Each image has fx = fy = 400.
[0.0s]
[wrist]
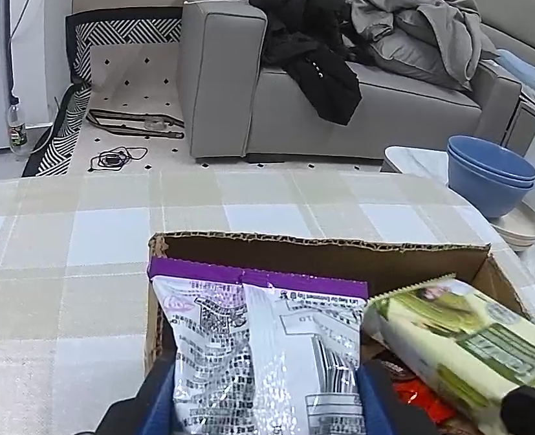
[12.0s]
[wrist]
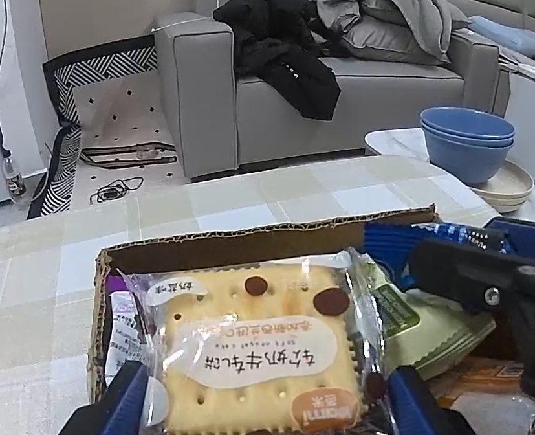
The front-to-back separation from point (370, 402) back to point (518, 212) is 0.7 meters.
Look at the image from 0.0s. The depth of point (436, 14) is 1.6 meters.
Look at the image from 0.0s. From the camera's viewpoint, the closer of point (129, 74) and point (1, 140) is point (1, 140).
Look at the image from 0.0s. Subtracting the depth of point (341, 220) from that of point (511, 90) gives 1.1 meters.
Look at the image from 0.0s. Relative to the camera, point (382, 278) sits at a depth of 0.3 meters.
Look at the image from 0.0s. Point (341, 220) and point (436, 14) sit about 1.6 meters from each other.
